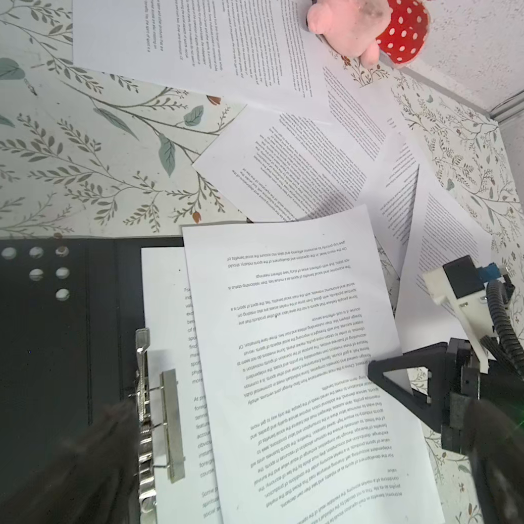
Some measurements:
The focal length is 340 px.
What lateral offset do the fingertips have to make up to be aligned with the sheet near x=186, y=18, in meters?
left by 0.13
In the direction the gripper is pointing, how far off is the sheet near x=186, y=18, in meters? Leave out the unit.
0.37
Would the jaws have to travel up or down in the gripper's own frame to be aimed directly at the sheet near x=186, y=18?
up
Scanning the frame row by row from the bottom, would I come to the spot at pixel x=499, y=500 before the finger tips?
yes
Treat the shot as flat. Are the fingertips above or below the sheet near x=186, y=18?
below
